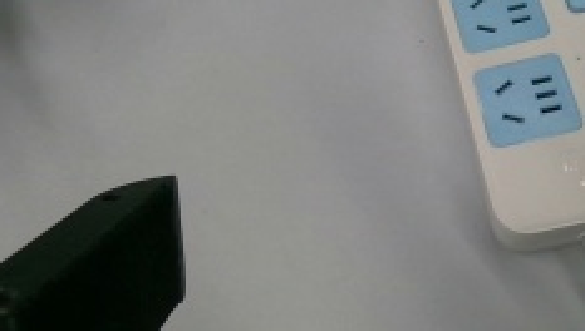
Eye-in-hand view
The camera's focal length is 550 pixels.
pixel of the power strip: column 546, row 51
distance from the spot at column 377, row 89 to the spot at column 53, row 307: 19.9 cm
